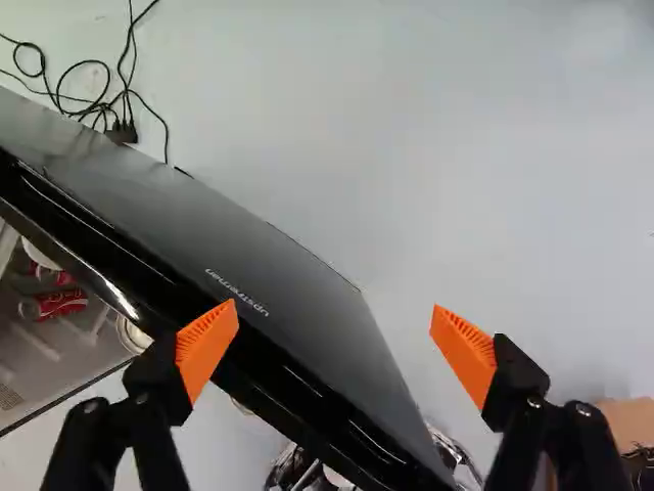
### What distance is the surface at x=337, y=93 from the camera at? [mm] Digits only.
942

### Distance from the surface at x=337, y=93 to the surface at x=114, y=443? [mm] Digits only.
1102

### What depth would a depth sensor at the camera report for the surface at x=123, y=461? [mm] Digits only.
937

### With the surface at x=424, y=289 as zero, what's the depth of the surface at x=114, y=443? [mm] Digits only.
-845

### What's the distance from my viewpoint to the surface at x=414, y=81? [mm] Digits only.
940

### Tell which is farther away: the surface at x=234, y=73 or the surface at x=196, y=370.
surface at x=234, y=73

